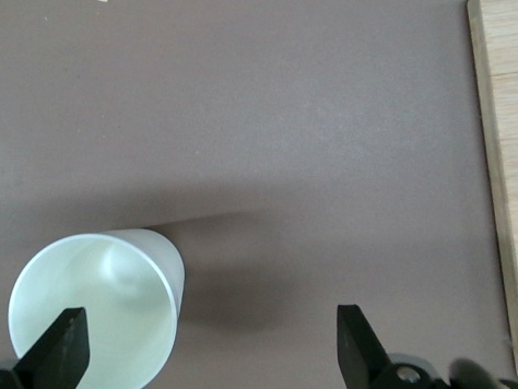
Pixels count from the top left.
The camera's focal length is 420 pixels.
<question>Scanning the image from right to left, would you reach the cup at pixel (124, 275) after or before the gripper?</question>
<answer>after</answer>
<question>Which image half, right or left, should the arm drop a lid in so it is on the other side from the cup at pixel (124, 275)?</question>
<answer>right</answer>
